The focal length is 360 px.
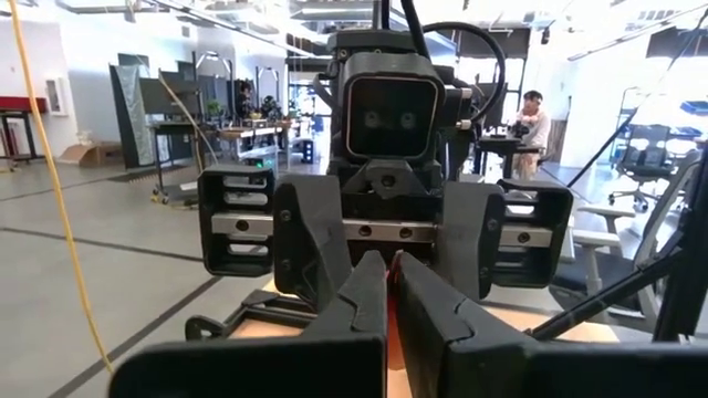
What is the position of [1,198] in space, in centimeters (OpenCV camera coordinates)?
(-422.6, -4.7, 421.9)

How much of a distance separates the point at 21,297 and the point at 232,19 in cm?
458.2

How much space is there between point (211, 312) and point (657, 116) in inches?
217.60

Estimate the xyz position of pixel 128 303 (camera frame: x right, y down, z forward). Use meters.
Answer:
(-1.471, 0.652, 2.287)

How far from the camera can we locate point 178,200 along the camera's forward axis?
171.56 inches

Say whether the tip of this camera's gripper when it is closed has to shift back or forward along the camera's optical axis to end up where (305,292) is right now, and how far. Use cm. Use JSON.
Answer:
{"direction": "forward", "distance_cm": 5.6}

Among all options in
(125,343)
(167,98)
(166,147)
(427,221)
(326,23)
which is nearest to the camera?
(427,221)

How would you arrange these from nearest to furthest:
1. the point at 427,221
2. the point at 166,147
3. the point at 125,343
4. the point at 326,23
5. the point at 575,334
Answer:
the point at 427,221, the point at 575,334, the point at 125,343, the point at 166,147, the point at 326,23

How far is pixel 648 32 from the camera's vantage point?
14.655 ft

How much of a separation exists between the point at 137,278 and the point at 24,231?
5.605 ft

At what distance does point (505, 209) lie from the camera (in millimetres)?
167

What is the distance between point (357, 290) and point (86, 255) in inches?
142.29

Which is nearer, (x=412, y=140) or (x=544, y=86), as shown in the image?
(x=412, y=140)

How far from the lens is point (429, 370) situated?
0.07 m

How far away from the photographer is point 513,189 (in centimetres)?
18.3

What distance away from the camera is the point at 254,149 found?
5198 mm

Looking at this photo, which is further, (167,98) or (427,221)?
(167,98)

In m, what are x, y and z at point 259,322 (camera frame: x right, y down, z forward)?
(-0.191, 0.235, 0.699)

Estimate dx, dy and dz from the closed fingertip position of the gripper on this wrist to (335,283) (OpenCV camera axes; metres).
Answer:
(-0.017, 0.009, 0.013)

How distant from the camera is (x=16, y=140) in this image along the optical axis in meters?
5.50

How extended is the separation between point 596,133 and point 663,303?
5581mm

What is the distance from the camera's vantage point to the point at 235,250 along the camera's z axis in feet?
0.61

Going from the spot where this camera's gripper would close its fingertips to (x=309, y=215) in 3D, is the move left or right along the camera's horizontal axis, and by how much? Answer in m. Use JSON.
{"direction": "left", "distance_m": 0.030}

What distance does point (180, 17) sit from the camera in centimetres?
535.9

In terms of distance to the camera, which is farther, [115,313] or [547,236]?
[115,313]

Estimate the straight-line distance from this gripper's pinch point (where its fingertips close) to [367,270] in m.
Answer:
0.02

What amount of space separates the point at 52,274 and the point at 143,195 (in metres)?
2.21
